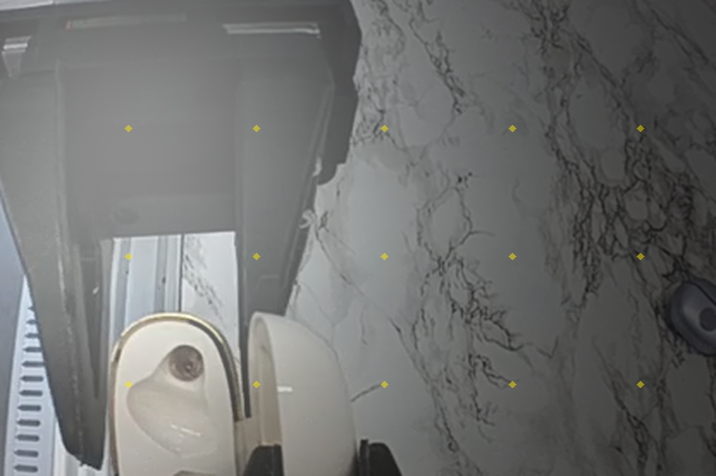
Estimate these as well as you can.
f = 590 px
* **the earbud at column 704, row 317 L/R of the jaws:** right
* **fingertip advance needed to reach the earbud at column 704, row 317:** 8.3 inches
